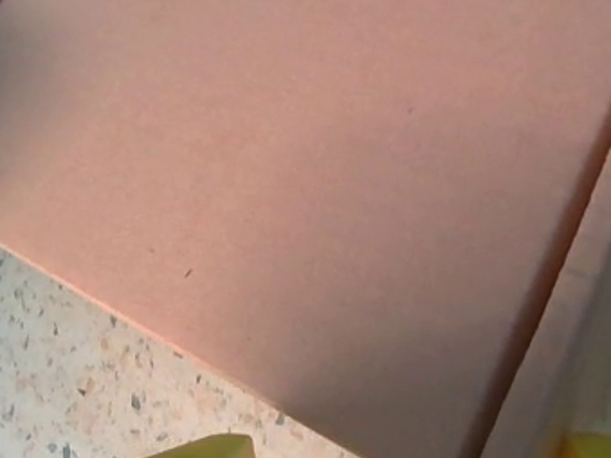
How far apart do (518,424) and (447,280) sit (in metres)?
0.020

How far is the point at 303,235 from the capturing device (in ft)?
0.336

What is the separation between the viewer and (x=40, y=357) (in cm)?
20.9

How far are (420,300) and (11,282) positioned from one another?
0.169 metres

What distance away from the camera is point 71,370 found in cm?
20.1

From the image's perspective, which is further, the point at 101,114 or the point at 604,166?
the point at 101,114

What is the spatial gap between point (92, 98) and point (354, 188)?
0.062 m

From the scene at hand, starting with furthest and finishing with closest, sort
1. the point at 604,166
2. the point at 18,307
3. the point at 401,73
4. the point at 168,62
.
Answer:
the point at 18,307
the point at 168,62
the point at 401,73
the point at 604,166

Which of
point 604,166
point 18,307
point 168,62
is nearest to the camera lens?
point 604,166

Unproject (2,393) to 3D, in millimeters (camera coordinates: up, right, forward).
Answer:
(-47, -86, 215)

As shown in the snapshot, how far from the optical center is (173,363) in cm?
18.1

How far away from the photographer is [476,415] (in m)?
0.081

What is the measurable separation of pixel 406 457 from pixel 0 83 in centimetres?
11.8

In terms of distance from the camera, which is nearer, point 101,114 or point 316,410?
point 316,410

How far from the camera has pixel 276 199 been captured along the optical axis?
107 millimetres

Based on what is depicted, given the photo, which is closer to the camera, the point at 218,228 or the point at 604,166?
the point at 604,166

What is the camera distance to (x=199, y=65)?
0.126 m

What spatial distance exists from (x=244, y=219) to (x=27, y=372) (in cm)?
13.0

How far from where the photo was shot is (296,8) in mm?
119

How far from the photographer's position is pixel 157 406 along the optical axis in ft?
0.595

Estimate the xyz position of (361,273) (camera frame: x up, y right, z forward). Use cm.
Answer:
(-0.6, 0.8, 9.5)

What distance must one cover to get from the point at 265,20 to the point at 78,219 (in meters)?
0.047

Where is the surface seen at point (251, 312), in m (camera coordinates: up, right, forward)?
(-0.012, -0.007, 0.102)
